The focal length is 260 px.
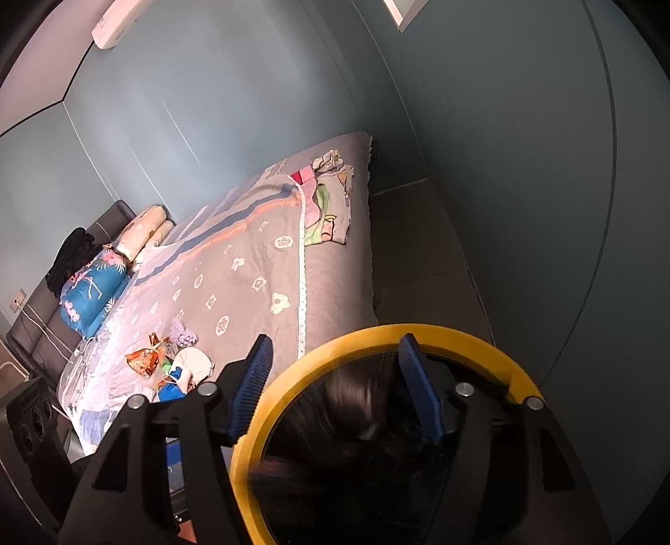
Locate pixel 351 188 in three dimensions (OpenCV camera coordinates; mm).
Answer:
(49, -269, 798)

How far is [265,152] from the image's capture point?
5.142 feet

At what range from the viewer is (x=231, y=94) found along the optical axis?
128.3cm

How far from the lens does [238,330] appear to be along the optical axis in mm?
449

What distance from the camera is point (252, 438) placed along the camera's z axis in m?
0.202

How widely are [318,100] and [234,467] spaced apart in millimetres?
1662

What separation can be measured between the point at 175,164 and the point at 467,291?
2.159m

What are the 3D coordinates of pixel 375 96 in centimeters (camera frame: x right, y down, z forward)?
(23.0, -103.3, 124.8)

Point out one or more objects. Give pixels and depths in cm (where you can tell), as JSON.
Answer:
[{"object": "blue bolster", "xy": [90, 293]}, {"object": "narrow floor strip", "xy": [415, 260], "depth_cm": 108.8}, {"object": "folded cloth", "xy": [327, 200], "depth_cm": 68.5}]

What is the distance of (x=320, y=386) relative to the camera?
0.241 m

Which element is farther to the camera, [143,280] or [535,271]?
[143,280]

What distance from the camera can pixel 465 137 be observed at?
1.583 feet

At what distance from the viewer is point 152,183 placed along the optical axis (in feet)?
5.764

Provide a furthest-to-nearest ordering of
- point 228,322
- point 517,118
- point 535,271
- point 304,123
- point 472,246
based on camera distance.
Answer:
1. point 304,123
2. point 472,246
3. point 228,322
4. point 535,271
5. point 517,118

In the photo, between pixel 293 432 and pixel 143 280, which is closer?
pixel 293 432

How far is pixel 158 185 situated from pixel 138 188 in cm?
30.1

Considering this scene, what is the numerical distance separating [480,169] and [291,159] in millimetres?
1223

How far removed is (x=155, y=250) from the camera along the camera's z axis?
1.144 metres
